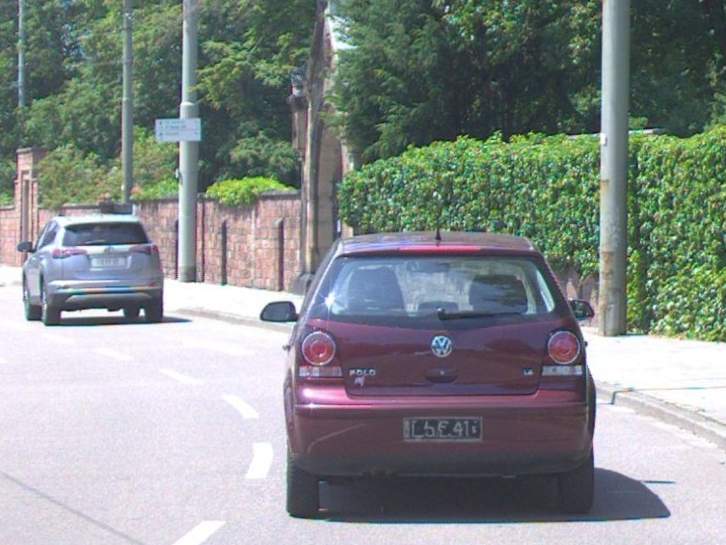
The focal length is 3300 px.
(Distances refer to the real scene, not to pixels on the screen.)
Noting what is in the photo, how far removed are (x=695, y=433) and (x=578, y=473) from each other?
765 cm

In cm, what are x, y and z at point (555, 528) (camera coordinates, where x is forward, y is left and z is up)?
(1699, -99, -131)

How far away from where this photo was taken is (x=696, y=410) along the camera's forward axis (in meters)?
25.1

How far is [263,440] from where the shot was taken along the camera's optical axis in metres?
24.0

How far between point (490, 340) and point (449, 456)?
0.64 m

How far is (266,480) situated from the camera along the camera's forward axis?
66.1ft

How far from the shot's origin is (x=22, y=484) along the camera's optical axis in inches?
791

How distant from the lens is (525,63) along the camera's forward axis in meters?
50.0

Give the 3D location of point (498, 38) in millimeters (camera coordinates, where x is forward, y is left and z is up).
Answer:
(51638, -2128, 3635)

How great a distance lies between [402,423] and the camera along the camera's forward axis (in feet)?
53.0

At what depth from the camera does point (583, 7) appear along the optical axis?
50265 mm

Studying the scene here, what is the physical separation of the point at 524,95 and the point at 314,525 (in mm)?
37863

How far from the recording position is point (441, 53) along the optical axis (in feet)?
174

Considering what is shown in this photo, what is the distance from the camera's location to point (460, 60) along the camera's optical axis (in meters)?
52.6

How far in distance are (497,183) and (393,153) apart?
21.1ft

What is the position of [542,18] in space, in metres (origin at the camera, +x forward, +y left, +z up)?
(49.63, -2.69, 3.80)

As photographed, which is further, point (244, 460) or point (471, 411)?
point (244, 460)

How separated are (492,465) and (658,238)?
2285 centimetres

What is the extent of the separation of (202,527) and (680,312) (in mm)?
21781
